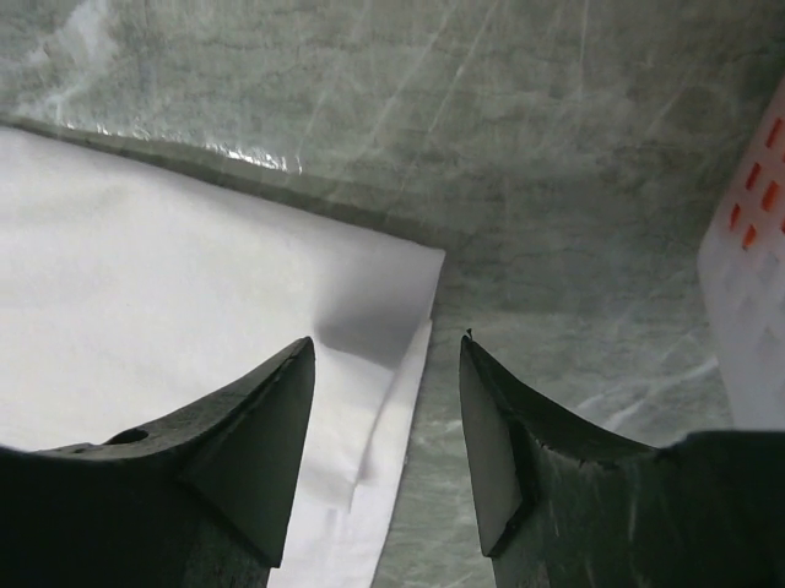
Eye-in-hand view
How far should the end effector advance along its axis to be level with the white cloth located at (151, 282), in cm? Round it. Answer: Around 3 cm.
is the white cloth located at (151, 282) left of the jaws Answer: Yes.
